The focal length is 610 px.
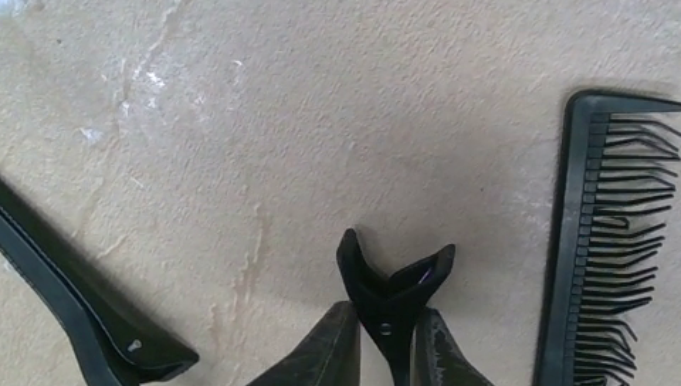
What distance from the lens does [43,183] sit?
0.153 meters

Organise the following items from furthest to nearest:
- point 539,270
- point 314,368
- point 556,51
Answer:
1. point 539,270
2. point 556,51
3. point 314,368

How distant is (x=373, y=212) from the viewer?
0.467 feet

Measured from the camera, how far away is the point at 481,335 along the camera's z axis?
0.498ft

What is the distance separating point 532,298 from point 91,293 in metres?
0.107

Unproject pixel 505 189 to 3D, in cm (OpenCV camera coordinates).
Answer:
(3.8, -0.1, 13.5)

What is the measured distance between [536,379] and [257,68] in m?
0.104

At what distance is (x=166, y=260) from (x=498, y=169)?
8.4 centimetres

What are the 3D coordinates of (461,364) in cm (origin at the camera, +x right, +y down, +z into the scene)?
(2.1, 2.9, 10.0)

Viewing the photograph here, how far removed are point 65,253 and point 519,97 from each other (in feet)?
0.377

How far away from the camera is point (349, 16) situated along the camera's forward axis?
0.125m

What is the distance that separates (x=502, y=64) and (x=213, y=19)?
6.0cm

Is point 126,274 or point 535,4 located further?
point 126,274

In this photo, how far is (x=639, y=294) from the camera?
0.456 feet

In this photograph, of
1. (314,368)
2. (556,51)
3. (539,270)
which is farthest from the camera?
(539,270)

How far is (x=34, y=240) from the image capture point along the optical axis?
0.152m

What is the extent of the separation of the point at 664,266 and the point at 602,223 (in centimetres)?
2.1

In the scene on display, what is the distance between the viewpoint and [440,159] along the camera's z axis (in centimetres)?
13.5

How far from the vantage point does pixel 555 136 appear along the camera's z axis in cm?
12.8

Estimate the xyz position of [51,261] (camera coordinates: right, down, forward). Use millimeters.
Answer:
(-67, 16, 152)

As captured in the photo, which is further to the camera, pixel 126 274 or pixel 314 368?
pixel 126 274

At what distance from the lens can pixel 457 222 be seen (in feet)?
0.459

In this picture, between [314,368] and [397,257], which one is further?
[397,257]
